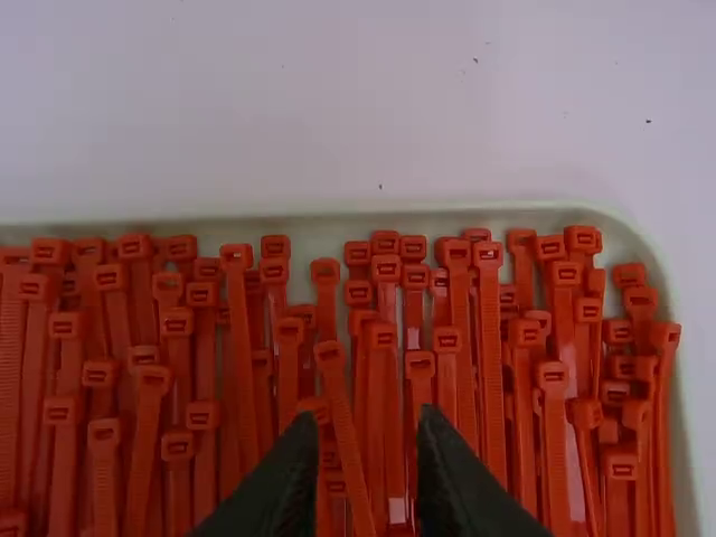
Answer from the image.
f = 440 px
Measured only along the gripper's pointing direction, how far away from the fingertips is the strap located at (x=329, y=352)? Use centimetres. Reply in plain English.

The forward offset of the strap located at (x=329, y=352) from the gripper's fingertips along the approach axis is 4cm.

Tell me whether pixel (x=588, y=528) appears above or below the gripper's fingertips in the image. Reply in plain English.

Pixel (x=588, y=528) appears below the gripper's fingertips in the image.

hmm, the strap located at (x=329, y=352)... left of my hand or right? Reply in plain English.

The side of the gripper that the strap located at (x=329, y=352) is on is the left.

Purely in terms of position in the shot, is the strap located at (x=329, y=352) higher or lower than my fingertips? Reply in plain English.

In the shot, the strap located at (x=329, y=352) appears higher than the fingertips.

